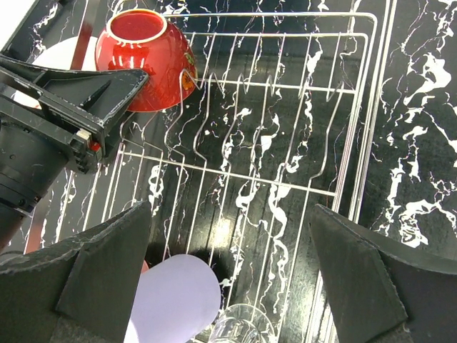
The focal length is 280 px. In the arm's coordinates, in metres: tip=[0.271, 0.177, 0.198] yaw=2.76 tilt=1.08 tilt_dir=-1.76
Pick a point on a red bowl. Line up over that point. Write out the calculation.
Red bowl: at (138, 39)
Where the gripper would land: (286, 216)
Gap right in the picture: about -0.117 m
Gap up in the picture: about 0.174 m
Picture right, in the arm's axes = (cos(yaw), sin(yaw)) = (cos(2.76), sin(2.76)) = (-0.928, 0.372)
Picture up, in the arm's axes = (-sin(yaw), cos(yaw)) = (-0.372, -0.928)
Move = gap right * picture right + gap up * picture up = -0.117 * (-0.928, 0.372) + 0.174 * (-0.372, -0.928) = (0.044, -0.205) m
Target = tip + move = (0.271, 0.177) + (0.044, -0.205) = (0.315, -0.028) m
Length of the move = sqrt(0.044^2 + (-0.205)^2) = 0.210 m
Already lined up (within 0.02 m)? 0.210 >= 0.02, so no
